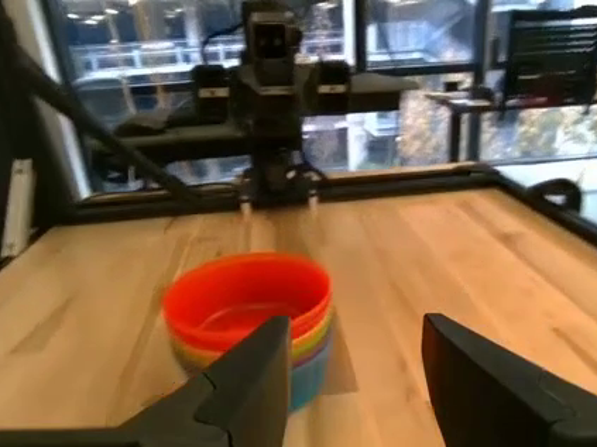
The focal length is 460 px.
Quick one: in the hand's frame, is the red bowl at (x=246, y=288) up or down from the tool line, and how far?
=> 4 in down.
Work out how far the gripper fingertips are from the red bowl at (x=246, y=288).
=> 11 in.
